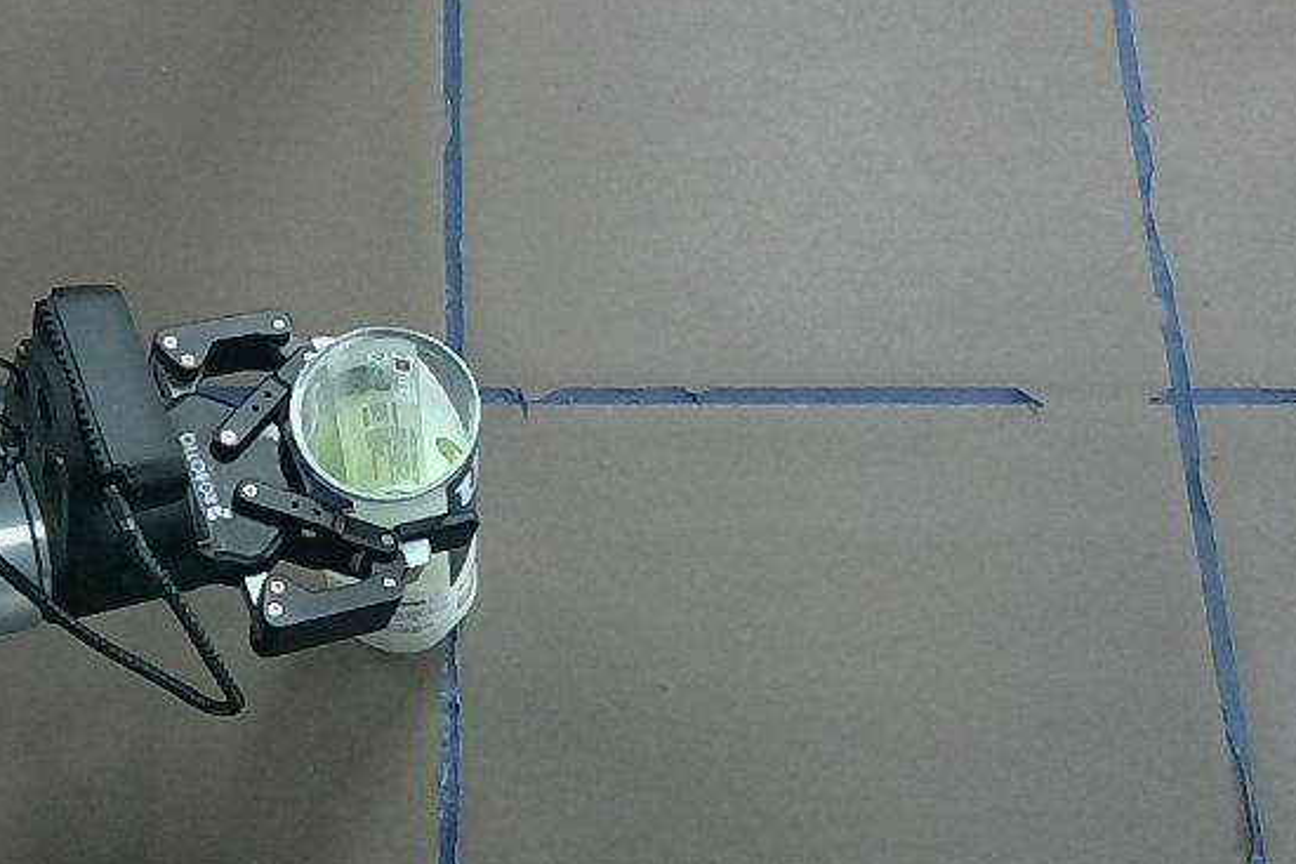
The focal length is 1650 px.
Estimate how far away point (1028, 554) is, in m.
0.865
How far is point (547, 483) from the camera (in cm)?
88.3
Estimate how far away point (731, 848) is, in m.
0.812
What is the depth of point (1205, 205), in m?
0.941
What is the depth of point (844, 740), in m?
0.828
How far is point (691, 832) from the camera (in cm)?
81.4
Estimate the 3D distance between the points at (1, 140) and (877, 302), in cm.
51.1
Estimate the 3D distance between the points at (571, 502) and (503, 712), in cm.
12.3
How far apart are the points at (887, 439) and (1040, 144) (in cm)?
21.7
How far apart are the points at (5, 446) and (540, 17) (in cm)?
53.6
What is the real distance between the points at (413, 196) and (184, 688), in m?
0.321
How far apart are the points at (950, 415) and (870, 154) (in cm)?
17.1
